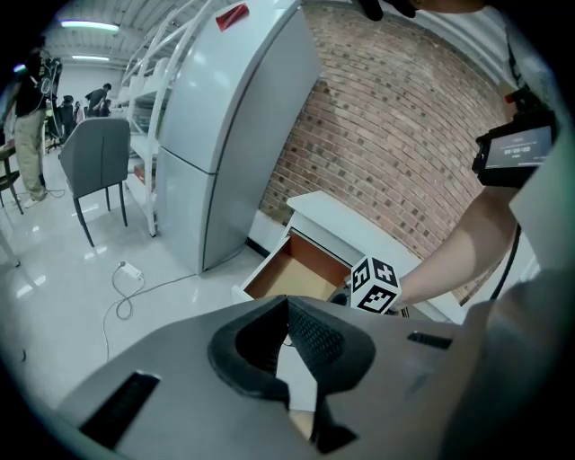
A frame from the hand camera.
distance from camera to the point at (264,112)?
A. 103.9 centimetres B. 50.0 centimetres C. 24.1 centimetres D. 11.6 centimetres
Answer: B. 50.0 centimetres
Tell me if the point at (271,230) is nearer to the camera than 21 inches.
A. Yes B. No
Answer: B. No
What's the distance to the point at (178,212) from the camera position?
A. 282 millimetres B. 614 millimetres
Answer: B. 614 millimetres
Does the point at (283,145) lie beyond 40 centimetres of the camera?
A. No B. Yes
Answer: B. Yes
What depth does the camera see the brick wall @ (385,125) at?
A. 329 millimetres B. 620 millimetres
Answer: B. 620 millimetres
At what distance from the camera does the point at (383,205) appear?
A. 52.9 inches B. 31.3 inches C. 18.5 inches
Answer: B. 31.3 inches
